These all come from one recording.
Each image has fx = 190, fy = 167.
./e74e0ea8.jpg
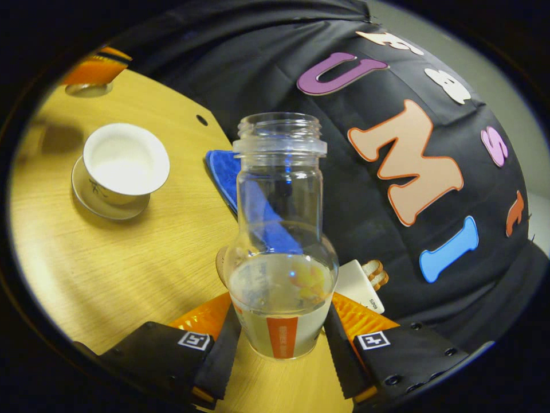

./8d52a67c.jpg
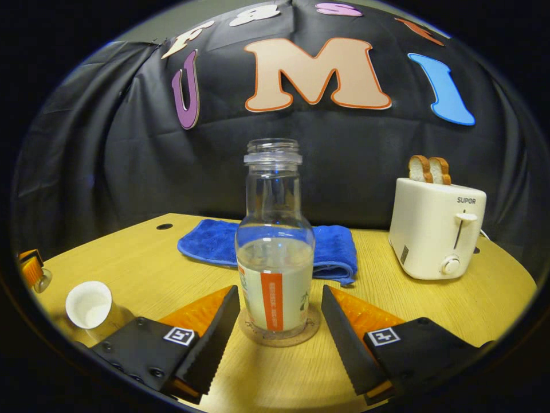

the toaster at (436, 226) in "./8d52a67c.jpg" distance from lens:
0.164 meters.
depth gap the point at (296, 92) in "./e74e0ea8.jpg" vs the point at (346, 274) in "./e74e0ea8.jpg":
0.141 meters.
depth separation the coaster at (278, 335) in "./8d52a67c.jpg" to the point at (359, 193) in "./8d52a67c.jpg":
0.270 meters.
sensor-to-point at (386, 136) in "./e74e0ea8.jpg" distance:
0.437 meters.
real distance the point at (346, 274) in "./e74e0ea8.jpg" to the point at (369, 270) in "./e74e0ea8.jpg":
0.059 meters.
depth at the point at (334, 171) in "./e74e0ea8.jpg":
0.504 meters.
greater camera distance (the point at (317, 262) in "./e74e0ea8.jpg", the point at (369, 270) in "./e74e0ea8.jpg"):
The point at (369, 270) in "./e74e0ea8.jpg".
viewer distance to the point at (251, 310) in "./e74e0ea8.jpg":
0.076 meters.
